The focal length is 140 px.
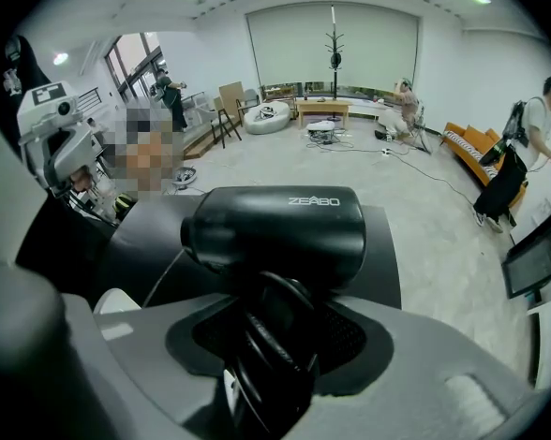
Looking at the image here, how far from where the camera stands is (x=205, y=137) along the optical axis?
2.641 metres

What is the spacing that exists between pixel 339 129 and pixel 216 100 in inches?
126.06

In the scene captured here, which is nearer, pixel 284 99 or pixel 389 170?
pixel 389 170

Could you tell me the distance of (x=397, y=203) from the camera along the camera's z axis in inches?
40.79

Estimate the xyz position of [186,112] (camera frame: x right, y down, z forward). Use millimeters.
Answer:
(-2379, -2866, 2914)

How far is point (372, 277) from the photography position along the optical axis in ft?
0.355

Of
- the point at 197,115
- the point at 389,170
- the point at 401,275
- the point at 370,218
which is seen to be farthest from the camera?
the point at 197,115

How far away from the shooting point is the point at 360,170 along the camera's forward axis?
137.5cm

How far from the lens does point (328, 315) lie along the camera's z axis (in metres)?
0.065

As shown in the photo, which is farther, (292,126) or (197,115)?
(197,115)

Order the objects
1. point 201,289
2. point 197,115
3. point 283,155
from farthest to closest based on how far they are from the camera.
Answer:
point 197,115, point 283,155, point 201,289

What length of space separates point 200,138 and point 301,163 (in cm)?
230.0

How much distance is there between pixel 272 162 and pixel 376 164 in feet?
4.201

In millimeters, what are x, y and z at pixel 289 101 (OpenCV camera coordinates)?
(278, -2575, 2549)

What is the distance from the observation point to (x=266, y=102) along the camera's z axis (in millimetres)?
2610

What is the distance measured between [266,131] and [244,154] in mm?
823

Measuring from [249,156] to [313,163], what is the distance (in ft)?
2.982

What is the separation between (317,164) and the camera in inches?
61.22

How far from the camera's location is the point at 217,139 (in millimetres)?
2537

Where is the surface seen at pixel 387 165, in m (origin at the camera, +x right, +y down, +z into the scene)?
(1.347, -0.669, 1.378)

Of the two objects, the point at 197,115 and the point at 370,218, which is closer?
the point at 370,218

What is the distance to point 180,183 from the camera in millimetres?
1727

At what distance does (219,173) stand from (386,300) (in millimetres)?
1996
